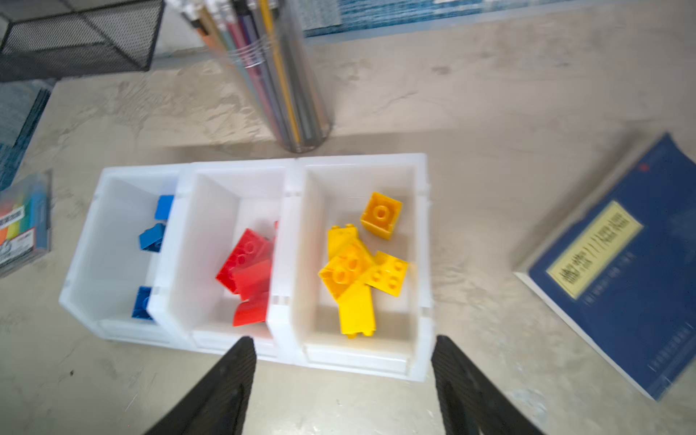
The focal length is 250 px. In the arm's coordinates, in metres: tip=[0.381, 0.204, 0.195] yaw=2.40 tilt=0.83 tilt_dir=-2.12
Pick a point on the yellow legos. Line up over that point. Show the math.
Yellow legos: at (350, 271)
Where the gripper would land: (374, 326)
Error right in the image ≈ -0.017 m
Error up in the image ≈ 0.044 m
Image right, in the arm's axes = (cos(yaw), sin(yaw)) = (cos(2.40), sin(2.40)) = (-0.737, 0.675)
Image up, in the arm's axes = (-sin(yaw), cos(yaw)) = (-0.675, -0.737)
Move = error right × image right + error up × image up = -0.017 × (-0.737, 0.675) + 0.044 × (-0.675, -0.737) = (-0.017, -0.044) m
Target = tip + move = (0.381, 0.204) + (-0.017, -0.044) = (0.364, 0.160) m
Length of the move = √((-0.017)² + (-0.044)²) = 0.047 m
Lined up before moving (within 0.02 m)? 0.047 ≥ 0.02, so no
